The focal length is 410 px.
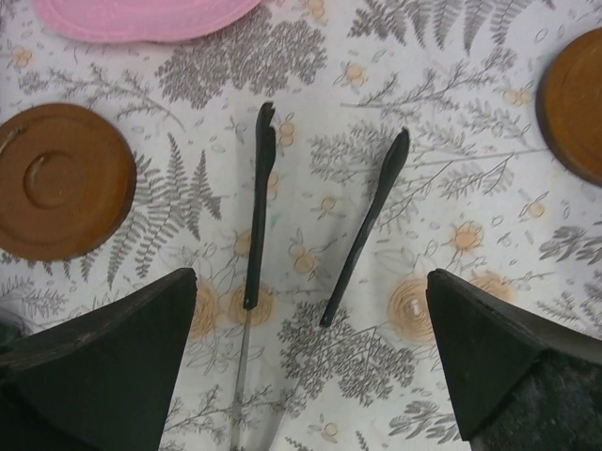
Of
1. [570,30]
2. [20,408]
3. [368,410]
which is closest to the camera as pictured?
[20,408]

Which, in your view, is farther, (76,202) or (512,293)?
(76,202)

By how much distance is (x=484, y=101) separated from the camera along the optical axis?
266 millimetres

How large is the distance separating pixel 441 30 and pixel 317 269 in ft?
0.606

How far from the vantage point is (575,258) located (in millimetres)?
246

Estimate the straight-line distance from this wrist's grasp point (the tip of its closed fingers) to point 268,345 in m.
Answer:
0.122

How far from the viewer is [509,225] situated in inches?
9.94

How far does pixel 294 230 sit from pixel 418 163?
0.302ft

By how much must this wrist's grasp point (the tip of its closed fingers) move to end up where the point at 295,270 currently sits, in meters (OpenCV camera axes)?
(-0.007, 0.009, 0.112)

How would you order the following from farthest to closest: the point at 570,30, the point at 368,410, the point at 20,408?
the point at 570,30 > the point at 368,410 > the point at 20,408

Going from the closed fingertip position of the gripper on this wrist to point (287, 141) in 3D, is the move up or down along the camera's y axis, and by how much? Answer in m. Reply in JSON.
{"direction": "up", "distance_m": 0.077}

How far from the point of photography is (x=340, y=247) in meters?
0.261

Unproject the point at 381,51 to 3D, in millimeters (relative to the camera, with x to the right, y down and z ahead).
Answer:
(55, -120, 279)

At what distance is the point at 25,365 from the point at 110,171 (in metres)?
0.231

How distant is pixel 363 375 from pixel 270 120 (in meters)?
0.169

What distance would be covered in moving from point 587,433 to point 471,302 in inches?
1.86

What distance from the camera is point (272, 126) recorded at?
26.8 centimetres

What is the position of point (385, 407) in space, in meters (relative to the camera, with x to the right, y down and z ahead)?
(0.051, 0.110, 0.243)

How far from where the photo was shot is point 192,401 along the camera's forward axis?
0.255 m

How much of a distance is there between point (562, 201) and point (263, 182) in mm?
190

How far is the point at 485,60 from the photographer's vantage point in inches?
10.66

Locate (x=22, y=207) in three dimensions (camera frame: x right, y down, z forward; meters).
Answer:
(-0.187, -0.012, 0.276)

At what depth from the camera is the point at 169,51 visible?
294 millimetres

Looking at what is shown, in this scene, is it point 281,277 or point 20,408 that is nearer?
point 20,408

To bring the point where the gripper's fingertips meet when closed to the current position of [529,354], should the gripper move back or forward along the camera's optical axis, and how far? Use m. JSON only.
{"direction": "back", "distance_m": 0.070}

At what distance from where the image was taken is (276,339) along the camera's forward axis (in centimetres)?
25.6

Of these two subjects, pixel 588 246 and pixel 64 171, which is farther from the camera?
pixel 64 171
